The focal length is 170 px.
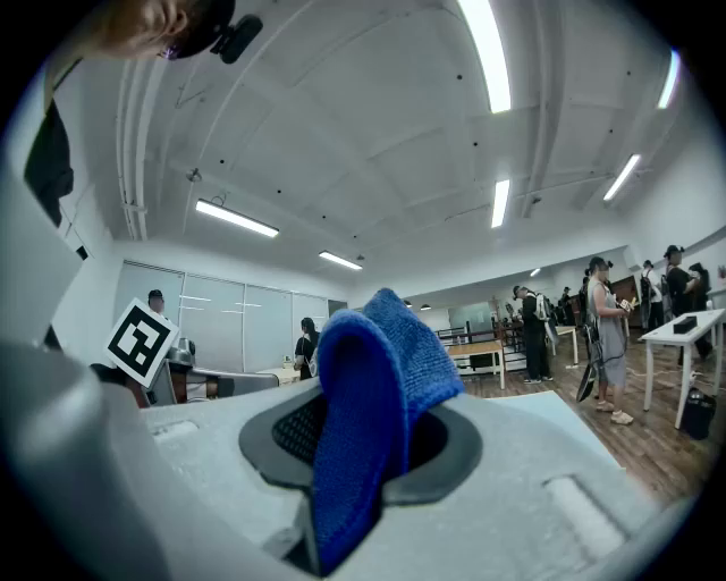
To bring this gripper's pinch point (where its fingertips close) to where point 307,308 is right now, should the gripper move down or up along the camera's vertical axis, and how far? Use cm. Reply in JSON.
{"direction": "down", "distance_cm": 31.7}

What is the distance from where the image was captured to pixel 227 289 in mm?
2505

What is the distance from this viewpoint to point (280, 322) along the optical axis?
3216 millimetres

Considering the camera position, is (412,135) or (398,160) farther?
(398,160)

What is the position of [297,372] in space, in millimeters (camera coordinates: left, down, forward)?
(1043, 1249, 2402)

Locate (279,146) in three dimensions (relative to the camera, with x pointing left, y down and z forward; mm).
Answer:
(1170, -1993, 1770)

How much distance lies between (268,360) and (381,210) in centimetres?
364.8

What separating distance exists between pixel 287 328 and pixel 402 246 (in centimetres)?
347.1

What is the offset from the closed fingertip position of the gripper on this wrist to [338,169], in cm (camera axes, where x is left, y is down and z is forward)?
(40.1, -194.8, 217.9)

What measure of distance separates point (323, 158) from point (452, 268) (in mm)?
3498

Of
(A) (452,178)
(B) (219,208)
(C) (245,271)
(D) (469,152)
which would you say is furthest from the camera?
(C) (245,271)

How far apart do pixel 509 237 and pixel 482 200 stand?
1.20 m

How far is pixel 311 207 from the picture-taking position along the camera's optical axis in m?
2.92

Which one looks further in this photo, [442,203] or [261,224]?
[442,203]

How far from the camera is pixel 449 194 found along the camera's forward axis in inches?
108.76

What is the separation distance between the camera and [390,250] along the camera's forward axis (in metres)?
4.61

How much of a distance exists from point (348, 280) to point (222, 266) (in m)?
3.46

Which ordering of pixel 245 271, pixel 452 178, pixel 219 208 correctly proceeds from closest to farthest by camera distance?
1. pixel 219 208
2. pixel 452 178
3. pixel 245 271

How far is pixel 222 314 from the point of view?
2365mm

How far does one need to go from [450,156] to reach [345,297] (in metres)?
4.20

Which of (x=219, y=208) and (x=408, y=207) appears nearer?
(x=219, y=208)

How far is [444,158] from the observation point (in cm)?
205.9

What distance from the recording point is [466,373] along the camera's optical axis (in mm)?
3223

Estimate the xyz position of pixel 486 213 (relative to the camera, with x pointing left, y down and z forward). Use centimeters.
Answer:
(-265.9, -172.5, 309.4)

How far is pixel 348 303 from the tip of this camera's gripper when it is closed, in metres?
5.16

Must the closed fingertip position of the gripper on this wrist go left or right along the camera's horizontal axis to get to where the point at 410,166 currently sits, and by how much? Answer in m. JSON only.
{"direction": "right", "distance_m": 0.711}

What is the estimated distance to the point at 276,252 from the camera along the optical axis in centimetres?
349.0
